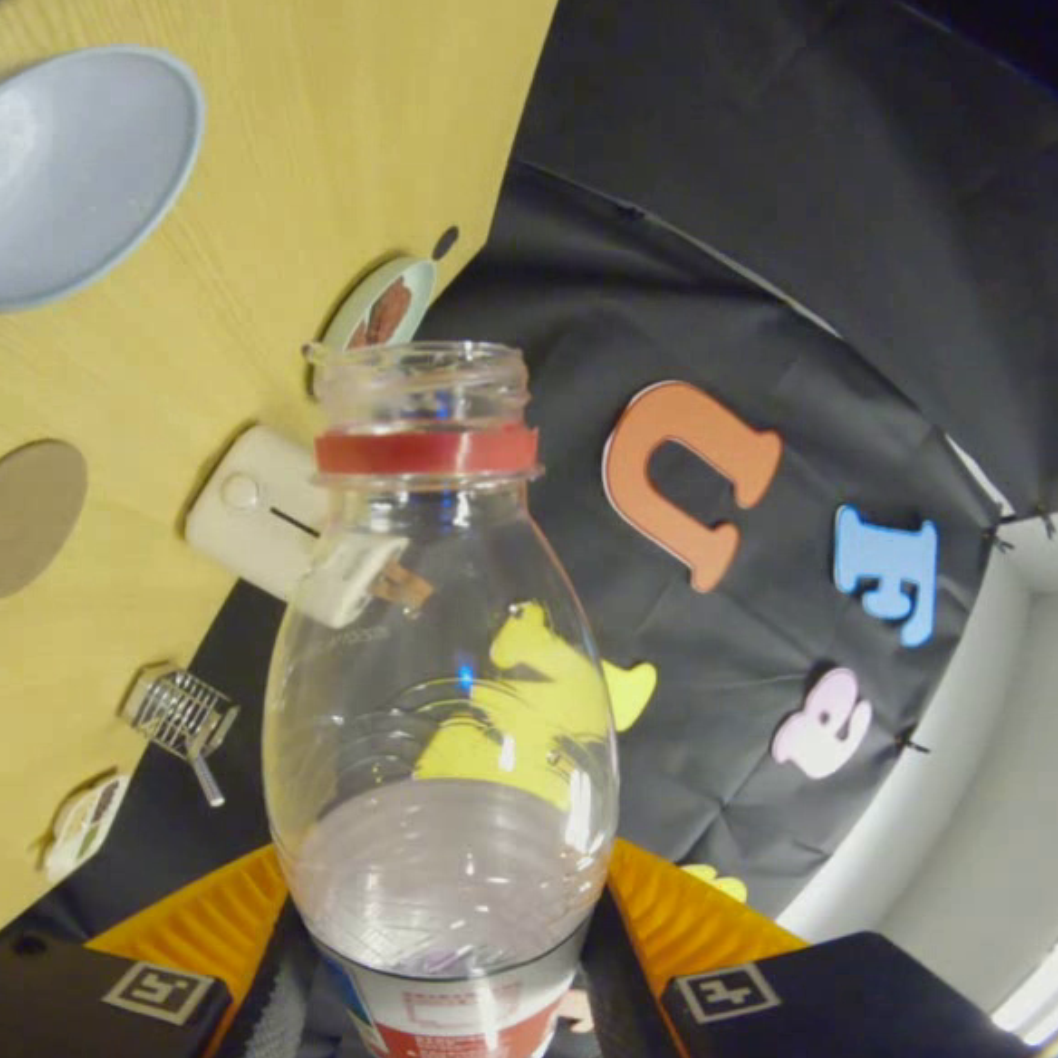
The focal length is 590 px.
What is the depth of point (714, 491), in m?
0.930
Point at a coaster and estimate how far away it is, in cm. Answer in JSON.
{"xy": [17, 517], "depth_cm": 26.3}
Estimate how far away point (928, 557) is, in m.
1.055
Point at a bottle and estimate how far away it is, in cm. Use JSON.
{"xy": [439, 711], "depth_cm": 8.2}
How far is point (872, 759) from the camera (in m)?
1.085
